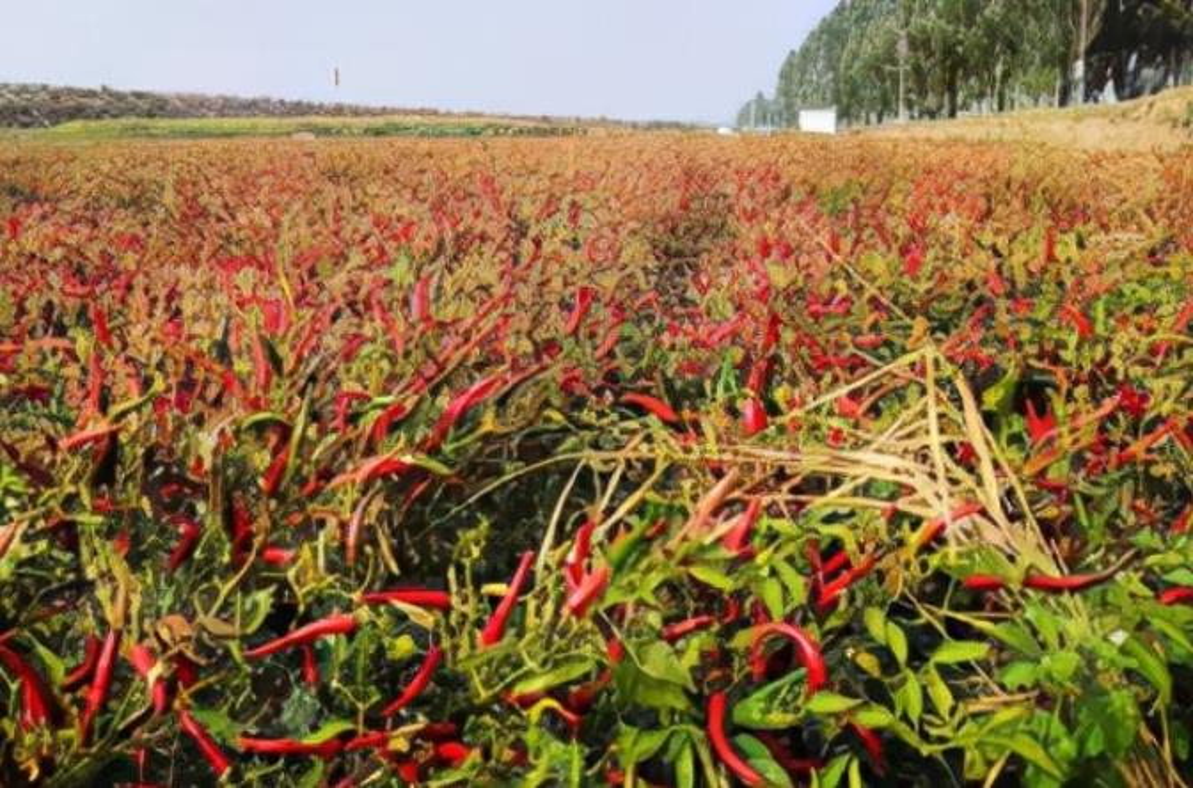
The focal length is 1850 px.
the red chili pepper at (100, 684) breadth:
0.02 metres.
the red chili pepper at (100, 684) tip-to-tip length:
0.11 metres.
the red chili pepper at (100, 684)–the green leaf at (554, 677) distance:
0.43 metres.
